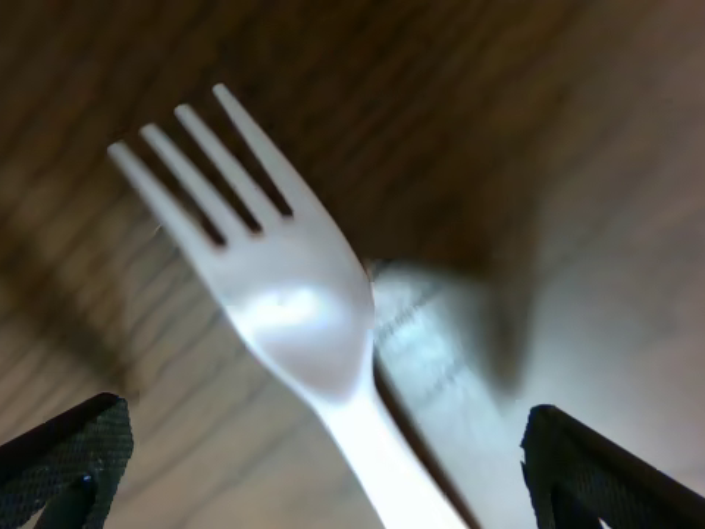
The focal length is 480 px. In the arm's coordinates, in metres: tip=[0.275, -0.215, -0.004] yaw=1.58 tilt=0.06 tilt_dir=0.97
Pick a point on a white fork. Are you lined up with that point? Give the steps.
White fork: at (284, 276)
Where the gripper would land: (320, 410)
Offset right in the image ≈ -0.007 m
Offset up in the image ≈ 0.033 m
Image right, in the arm's axes = (cos(yaw), sin(yaw)) = (cos(1.58), sin(1.58)) = (-0.009, 1.000)
Image up, in the arm's axes = (-sin(yaw), cos(yaw)) = (-1.000, -0.009)
Move = offset right * image right + offset up * image up = -0.007 * (-0.009, 1.000) + 0.033 * (-1.000, -0.009) = (-0.033, -0.007) m
New position = tip + move = (0.275, -0.215) + (-0.033, -0.007) = (0.242, -0.222) m
Length of the move = sqrt((-0.033)^2 + (-0.007)^2) = 0.034 m
Lined up (within 0.02 m)? 0.034 >= 0.02, so no
